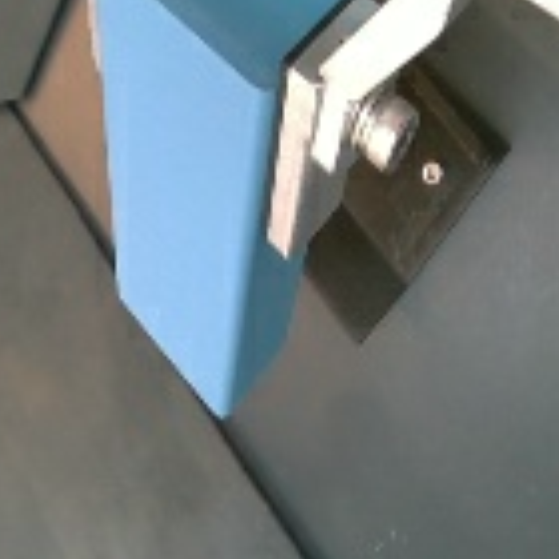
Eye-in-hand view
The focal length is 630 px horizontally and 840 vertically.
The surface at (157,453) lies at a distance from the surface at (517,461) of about 22.0 centimetres.
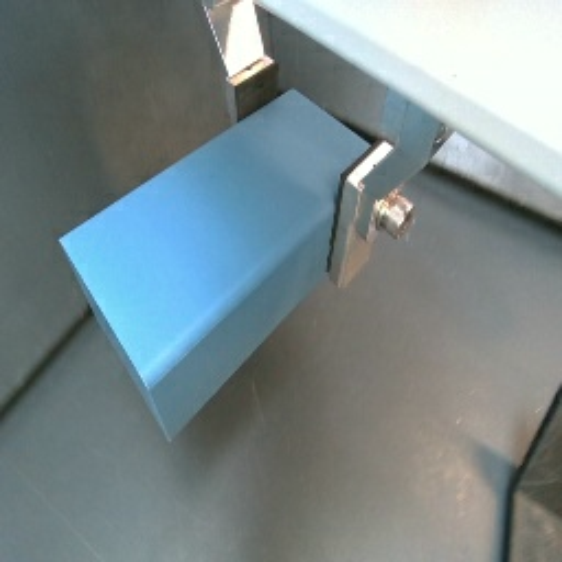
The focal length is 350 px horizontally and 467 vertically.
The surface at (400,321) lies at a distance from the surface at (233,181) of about 11.4 centimetres.
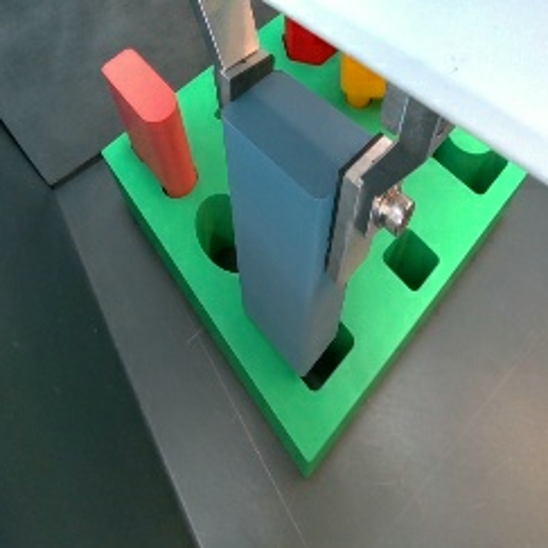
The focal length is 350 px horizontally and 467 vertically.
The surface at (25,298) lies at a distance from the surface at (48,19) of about 21.0 centimetres.
